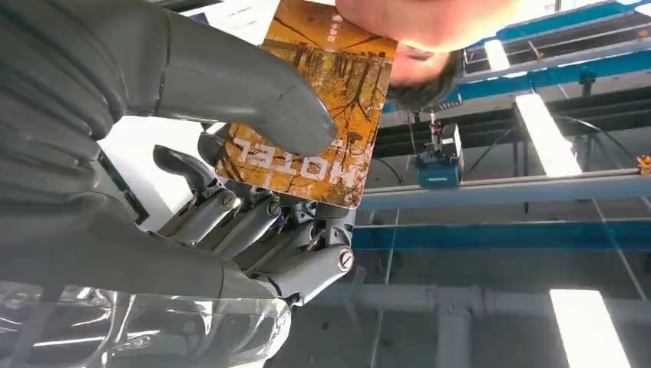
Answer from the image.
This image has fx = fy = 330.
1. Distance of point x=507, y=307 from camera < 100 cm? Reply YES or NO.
NO
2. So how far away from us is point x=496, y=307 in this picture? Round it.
Maybe 185 cm.
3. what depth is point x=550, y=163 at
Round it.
Its depth is about 211 cm.
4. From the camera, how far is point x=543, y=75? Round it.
Approximately 325 cm.
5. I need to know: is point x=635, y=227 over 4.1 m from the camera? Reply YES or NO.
NO
